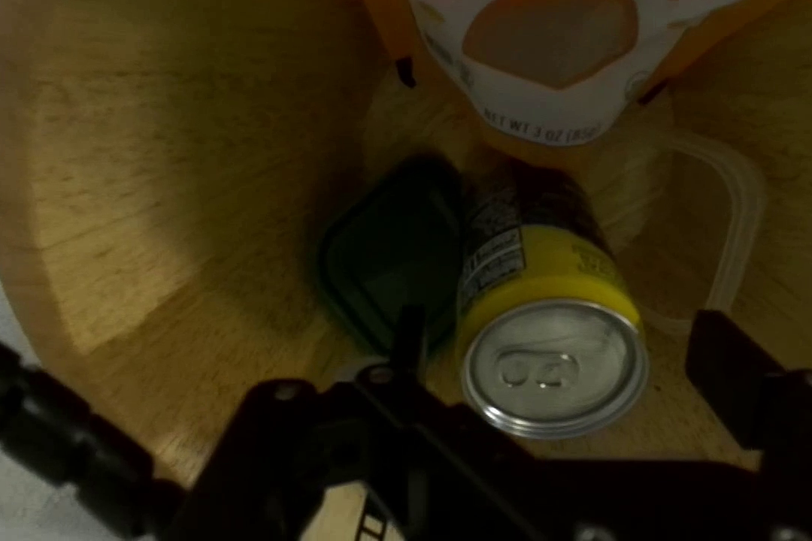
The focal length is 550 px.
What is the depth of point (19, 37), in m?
0.121
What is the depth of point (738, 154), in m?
0.236
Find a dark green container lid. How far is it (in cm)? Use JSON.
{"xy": [393, 248], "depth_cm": 25.4}
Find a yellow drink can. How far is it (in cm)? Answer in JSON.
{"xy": [555, 368], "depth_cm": 16.3}
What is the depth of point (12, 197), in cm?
14.1
